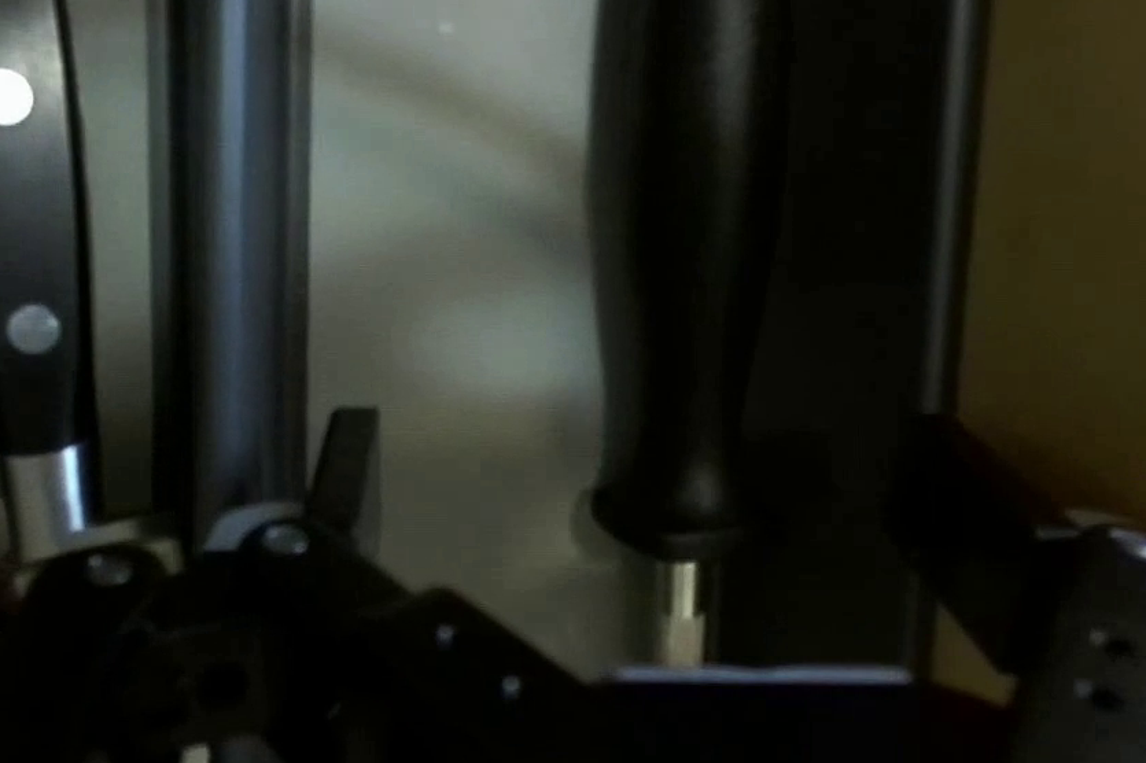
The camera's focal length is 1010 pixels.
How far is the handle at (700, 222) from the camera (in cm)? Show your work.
Actual span ~ 2.6 cm
Opposite edges: (627, 216), (777, 230)
Span in the image = sqrt((777 - 627)**2 + (230 - 216)**2) = 151 px
Depth = focal length * actual span / span in the image = 1010 * 2.6 / 151 = 17.4 cm
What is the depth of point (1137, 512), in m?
0.137
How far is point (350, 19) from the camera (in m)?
0.177
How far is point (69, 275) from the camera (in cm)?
15.3
